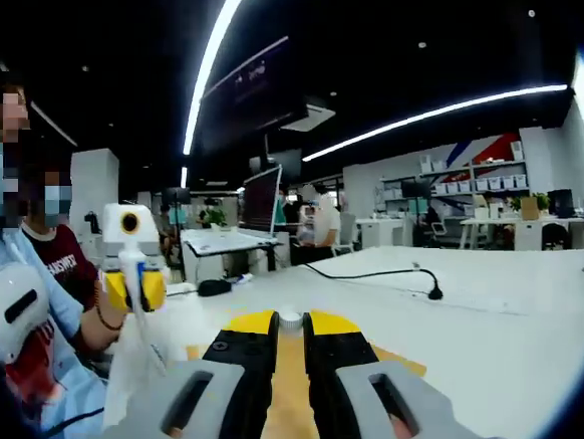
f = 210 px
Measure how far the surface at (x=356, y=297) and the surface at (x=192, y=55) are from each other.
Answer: 276.9 centimeters.
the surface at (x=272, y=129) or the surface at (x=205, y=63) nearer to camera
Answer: The surface at (x=272, y=129).
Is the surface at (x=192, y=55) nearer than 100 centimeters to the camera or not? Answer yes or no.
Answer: No.
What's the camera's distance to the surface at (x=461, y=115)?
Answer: 296.2 centimeters.
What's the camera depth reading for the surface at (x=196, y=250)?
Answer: 55.7 centimeters.
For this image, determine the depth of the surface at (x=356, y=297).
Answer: 44.9 centimeters.
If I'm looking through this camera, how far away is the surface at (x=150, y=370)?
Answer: 18.0 centimeters.
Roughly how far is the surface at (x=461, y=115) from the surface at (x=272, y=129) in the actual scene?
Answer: 467.3 centimeters.
